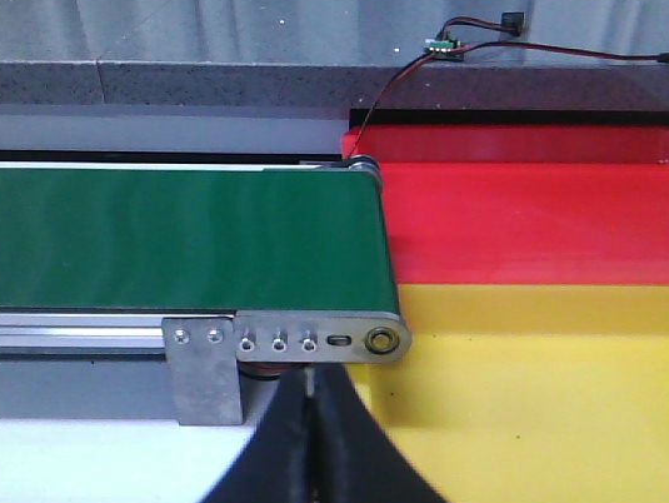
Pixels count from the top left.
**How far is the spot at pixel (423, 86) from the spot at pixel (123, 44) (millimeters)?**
Approximately 279mm.

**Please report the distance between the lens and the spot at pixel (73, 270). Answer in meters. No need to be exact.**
Approximately 0.31m.

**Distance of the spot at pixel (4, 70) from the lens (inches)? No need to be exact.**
Approximately 21in.

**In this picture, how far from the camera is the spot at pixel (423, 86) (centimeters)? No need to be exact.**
Approximately 54cm.

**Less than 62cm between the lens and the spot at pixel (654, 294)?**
Yes.

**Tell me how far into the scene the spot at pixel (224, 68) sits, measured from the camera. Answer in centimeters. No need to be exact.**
Approximately 53cm.

